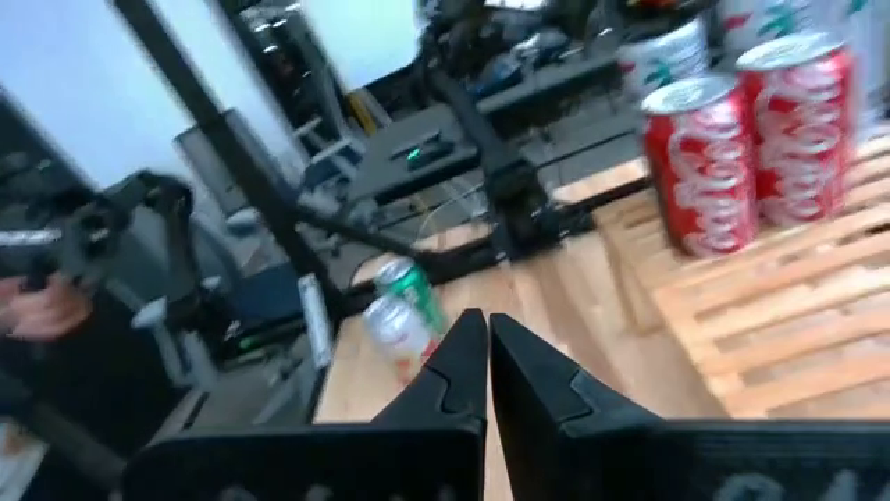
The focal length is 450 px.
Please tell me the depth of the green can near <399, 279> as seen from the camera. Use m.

0.604

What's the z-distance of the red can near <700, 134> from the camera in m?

0.283

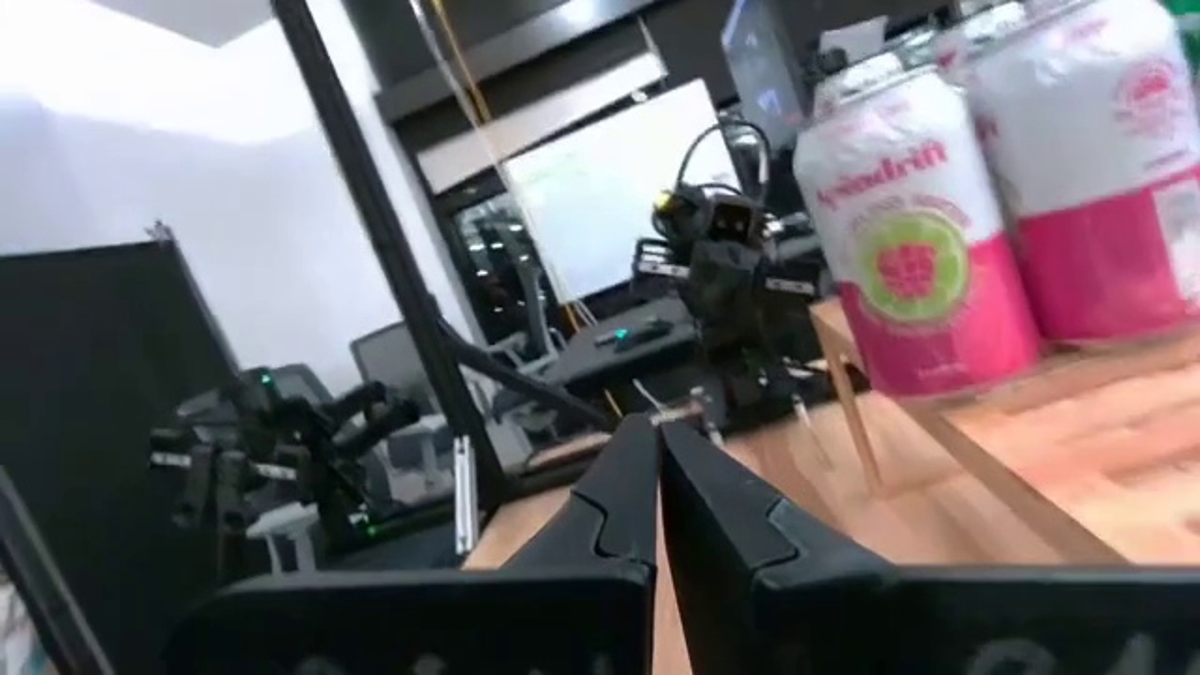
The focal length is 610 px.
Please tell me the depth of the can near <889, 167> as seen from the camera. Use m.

0.213

